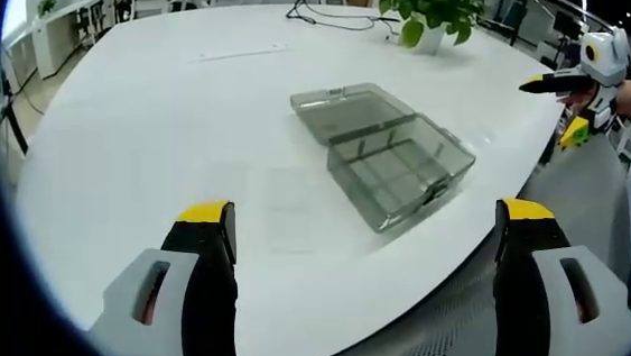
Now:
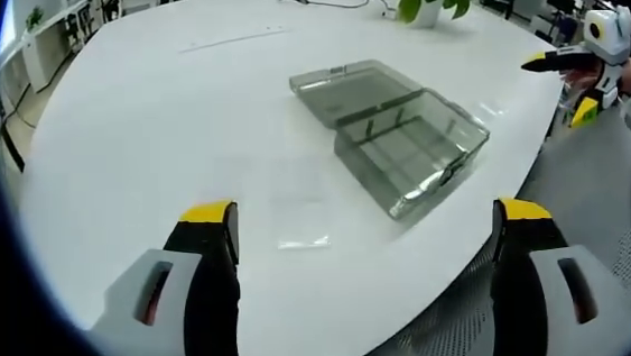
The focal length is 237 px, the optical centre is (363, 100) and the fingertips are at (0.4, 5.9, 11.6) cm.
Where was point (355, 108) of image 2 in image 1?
[350, 128]
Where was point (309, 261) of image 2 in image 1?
[297, 264]
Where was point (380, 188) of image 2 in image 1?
[365, 204]
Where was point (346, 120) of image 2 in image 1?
[340, 139]
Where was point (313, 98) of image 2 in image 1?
[310, 116]
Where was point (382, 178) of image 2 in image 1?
[368, 195]
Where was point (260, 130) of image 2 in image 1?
[259, 143]
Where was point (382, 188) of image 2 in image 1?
[367, 204]
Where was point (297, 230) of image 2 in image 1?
[288, 236]
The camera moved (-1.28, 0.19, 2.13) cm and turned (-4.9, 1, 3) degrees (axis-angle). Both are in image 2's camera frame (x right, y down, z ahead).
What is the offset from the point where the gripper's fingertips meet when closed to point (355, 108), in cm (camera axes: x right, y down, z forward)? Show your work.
Same point in image 1: (350, 128)
Lens distortion: small
Corrected for the turn = (350, 128) rotated by (4.9, -1, -3) degrees = (347, 108)
Disparity in x = 347 - 355 = -8 px, too small to triangulate
Depth by eye ≈ 29.3 cm
Right of the camera = (x - centre x) × depth / focal length = (355 - 363) × 29.3 / 237 = -1.0 cm
Down from the camera = (y - centre y) × depth / focal length = (108 - 100) × 29.3 / 237 = 1.0 cm
From the fingertips = (right, down, depth) - fingertips = (-1.0, 1.0, 29.3) - (0.4, 5.9, 11.6) = (-1.4, -4.9, 17.7) cm
If I closed now, would that point be between the fingertips? no
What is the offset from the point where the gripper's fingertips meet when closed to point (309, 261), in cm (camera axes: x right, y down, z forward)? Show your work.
Same point in image 1: (297, 264)
Lens distortion: too large to triangulate
Depth by eye ≈ 16.1 cm
Right of the camera ≈ -4.5 cm
Down from the camera ≈ 13.4 cm
From the fingertips = (right, down, depth) - fingertips = (-4.5, 13.4, 16.1) - (0.4, 5.9, 11.6) = (-4.9, 7.5, 4.5) cm
If I closed now, would that point be between the fingertips? no
